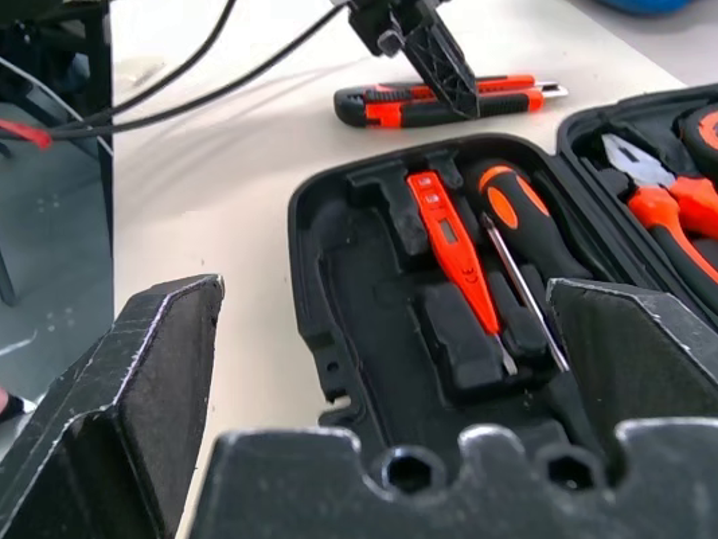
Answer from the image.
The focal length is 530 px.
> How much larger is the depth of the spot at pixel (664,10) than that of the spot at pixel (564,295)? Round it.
Around 12 in
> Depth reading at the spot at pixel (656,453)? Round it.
Around 2 in
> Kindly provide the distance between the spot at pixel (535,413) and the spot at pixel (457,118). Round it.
Around 8 in
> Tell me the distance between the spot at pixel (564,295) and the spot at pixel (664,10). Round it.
Around 16 in
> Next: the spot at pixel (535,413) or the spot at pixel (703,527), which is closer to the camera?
The spot at pixel (703,527)
